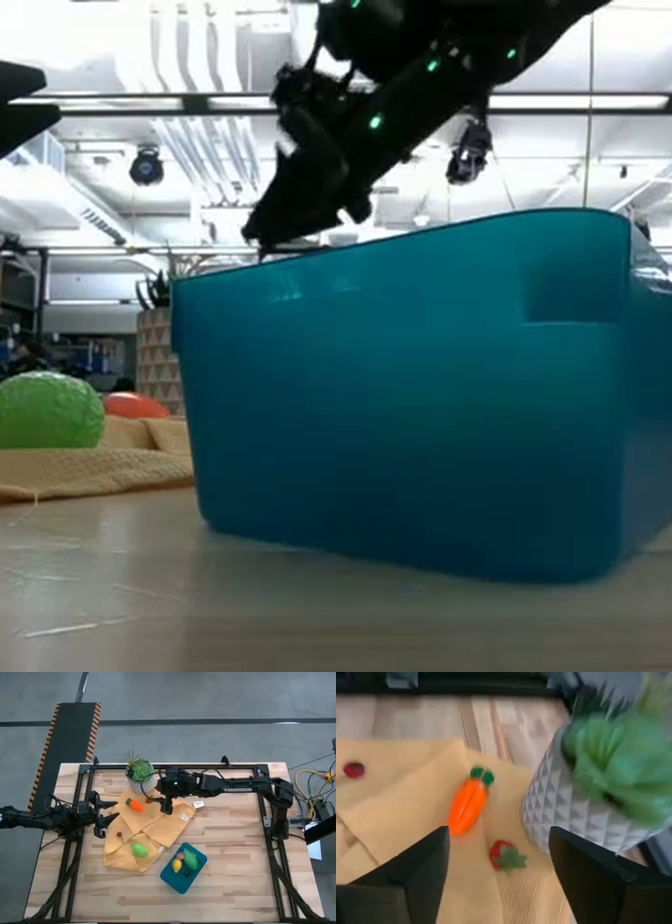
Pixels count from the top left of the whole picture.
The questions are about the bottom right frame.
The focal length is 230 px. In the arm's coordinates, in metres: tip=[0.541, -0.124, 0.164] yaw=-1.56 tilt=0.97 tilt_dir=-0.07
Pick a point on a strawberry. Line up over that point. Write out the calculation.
Strawberry: at (505, 855)
Spot straight below the gripper: (477, 897)
Gap right in the image ≈ 0.028 m
Gap up in the image ≈ 0.043 m
Image right, in the arm's axes = (cos(yaw), sin(yaw)) = (cos(-1.56), sin(-1.56)) = (0.011, -1.000)
Image up, in the arm's axes = (-sin(yaw), cos(yaw)) = (1.000, 0.011)
Move = gap right × image right + gap up × image up = 0.028 × (0.011, -1.000) + 0.043 × (1.000, 0.011) = (0.043, -0.028) m
Target = tip + move = (0.541, -0.124) + (0.043, -0.028) = (0.584, -0.152) m
Length of the move = √(0.043² + (-0.028)²) = 0.051 m
Lined up to begin with (within 0.02 m)? 0.051 ≥ 0.02, so no
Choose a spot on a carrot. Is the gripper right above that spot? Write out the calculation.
Carrot: at (469, 803)
Spot straight below the gripper: (477, 897)
Gap right in the image ≈ -0.013 m
Gap up in the image ≈ 0.097 m
Image right, in the arm's axes = (cos(yaw), sin(yaw)) = (cos(-1.56), sin(-1.56)) = (0.011, -1.000)
Image up, in the arm's axes = (-sin(yaw), cos(yaw)) = (1.000, 0.011)
Move = gap right × image right + gap up × image up = -0.013 × (0.011, -1.000) + 0.097 × (1.000, 0.011) = (0.097, 0.014) m
Target = tip + move = (0.541, -0.124) + (0.097, 0.014) = (0.638, -0.110) m
Length of the move = √(0.097² + 0.014²) = 0.098 m
Lined up (within 0.02 m)? 0.098 ≥ 0.02, so no
